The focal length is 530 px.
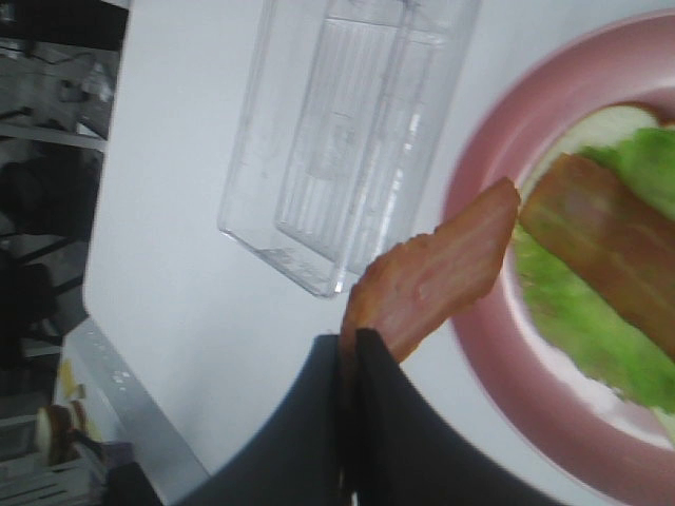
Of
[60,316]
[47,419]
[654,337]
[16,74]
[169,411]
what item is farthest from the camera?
[16,74]

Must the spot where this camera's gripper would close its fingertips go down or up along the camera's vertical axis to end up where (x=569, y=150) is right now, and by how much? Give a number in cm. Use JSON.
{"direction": "up", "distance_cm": 7.1}

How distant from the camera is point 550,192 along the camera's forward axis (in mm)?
246

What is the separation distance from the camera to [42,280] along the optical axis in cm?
198.1

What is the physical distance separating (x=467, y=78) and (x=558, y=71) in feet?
0.232

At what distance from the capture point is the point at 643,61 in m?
0.239

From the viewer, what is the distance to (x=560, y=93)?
0.260m

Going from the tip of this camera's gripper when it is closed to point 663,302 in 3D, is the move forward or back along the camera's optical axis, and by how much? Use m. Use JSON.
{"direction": "forward", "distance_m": 0.093}

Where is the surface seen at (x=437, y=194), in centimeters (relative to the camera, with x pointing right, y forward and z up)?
(6.2, 32.8, 2.4)

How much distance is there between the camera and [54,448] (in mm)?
1129

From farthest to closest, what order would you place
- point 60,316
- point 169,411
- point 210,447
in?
point 60,316 → point 169,411 → point 210,447

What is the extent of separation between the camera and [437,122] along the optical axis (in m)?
0.330

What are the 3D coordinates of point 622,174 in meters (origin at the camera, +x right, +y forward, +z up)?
(0.124, 0.230, 0.026)

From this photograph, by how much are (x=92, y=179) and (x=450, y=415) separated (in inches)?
98.15

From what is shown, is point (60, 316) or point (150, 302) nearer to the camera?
point (150, 302)

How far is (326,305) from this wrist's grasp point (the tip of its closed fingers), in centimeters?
27.3

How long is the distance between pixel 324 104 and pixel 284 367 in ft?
0.685

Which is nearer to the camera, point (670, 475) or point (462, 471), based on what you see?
point (462, 471)

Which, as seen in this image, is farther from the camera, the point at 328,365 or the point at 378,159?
the point at 378,159

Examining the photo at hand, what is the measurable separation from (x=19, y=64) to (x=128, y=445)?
3.175 meters

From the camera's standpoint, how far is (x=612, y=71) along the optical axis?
0.246m

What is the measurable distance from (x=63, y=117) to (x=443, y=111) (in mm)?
2999

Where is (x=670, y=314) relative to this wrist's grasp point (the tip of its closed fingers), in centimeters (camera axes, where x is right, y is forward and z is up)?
(13.2, 9.2, -0.1)

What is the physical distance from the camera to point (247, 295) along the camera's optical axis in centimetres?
46.1

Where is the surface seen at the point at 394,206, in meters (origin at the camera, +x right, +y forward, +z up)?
(0.038, 0.350, 0.018)

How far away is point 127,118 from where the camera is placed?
25.18 inches

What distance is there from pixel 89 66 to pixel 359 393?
9.783 feet
